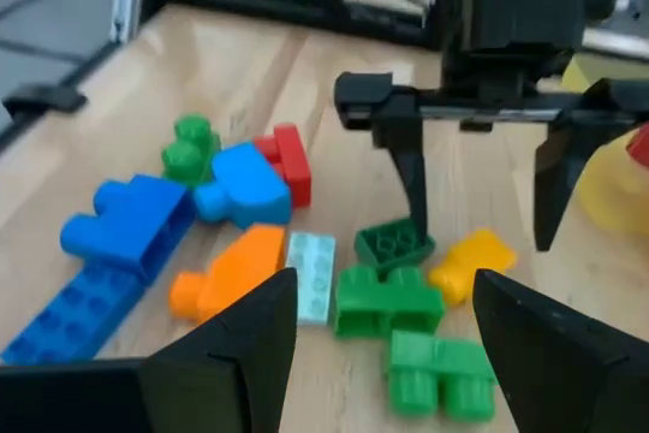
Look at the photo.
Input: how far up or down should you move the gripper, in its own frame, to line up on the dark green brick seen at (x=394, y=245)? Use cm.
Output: 5.4 down
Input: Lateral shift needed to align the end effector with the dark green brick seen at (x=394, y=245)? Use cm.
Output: 1.7 right
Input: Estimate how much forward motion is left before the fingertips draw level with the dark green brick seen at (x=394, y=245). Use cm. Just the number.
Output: 14.5
